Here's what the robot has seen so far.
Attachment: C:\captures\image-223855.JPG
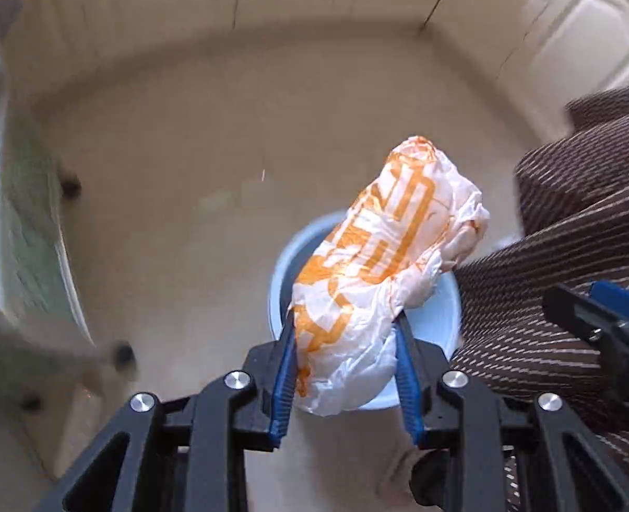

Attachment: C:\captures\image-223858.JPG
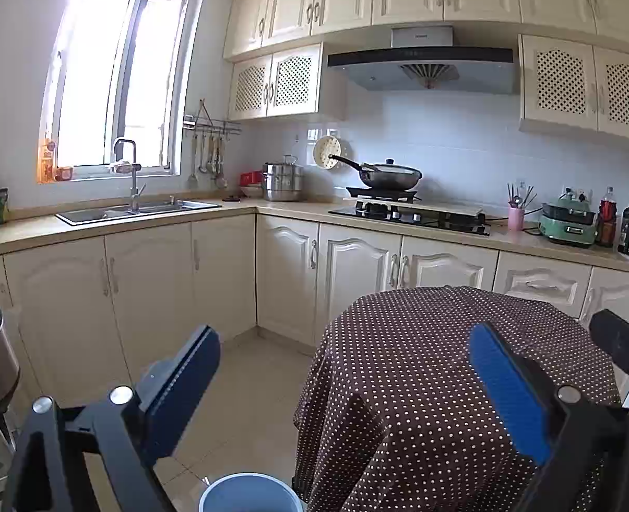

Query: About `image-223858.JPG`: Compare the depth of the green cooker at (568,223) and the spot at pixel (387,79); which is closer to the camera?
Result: the green cooker at (568,223)
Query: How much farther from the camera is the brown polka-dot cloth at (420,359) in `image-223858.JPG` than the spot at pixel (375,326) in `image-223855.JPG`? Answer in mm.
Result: 347 mm
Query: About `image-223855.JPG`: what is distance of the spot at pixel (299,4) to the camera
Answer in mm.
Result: approx. 785 mm
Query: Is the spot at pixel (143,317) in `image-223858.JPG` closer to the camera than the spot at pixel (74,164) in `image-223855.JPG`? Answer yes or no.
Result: no
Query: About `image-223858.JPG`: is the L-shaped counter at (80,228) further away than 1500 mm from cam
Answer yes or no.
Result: no
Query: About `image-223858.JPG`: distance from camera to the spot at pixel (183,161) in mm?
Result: approx. 1860 mm
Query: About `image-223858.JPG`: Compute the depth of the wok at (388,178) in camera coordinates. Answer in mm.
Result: approx. 1504 mm
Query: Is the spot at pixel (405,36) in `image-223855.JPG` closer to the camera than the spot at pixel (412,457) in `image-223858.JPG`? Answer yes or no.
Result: no
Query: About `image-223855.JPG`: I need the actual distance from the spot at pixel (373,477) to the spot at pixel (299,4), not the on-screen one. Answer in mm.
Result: approx. 1258 mm
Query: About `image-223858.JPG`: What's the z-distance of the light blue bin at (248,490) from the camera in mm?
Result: approx. 685 mm
